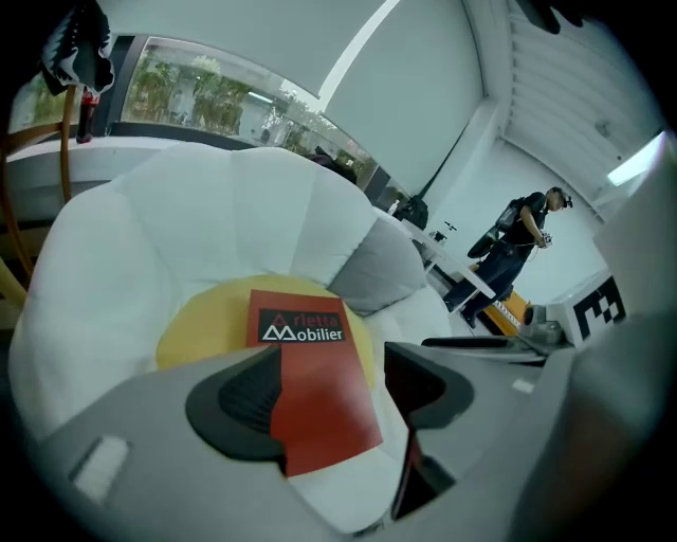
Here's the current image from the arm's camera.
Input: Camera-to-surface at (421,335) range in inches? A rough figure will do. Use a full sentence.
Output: The surface at (421,335) lies at roughly 14 inches from the camera.
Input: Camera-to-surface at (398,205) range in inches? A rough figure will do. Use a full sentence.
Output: The surface at (398,205) lies at roughly 66 inches from the camera.
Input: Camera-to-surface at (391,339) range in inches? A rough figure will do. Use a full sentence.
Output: The surface at (391,339) lies at roughly 13 inches from the camera.
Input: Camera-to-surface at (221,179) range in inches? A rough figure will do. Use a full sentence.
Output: The surface at (221,179) lies at roughly 11 inches from the camera.
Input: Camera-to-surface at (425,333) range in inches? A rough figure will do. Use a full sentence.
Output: The surface at (425,333) lies at roughly 14 inches from the camera.
